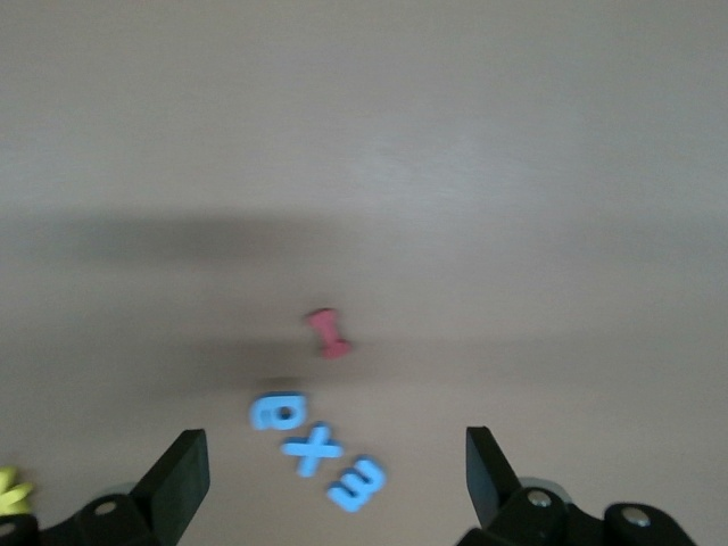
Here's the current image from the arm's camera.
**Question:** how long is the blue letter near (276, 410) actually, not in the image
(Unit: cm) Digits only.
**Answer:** 3.6

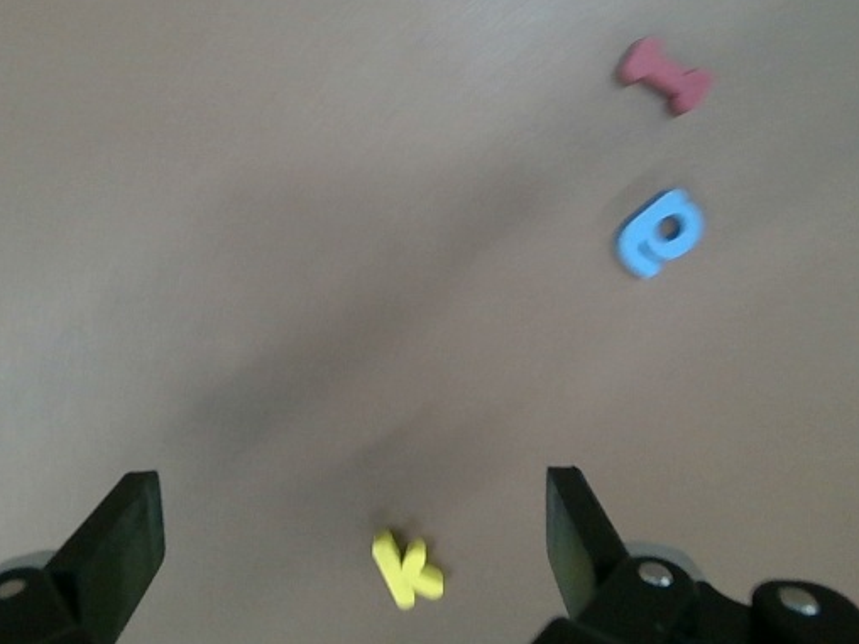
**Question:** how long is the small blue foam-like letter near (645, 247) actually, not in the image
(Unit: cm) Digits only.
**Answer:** 3.6

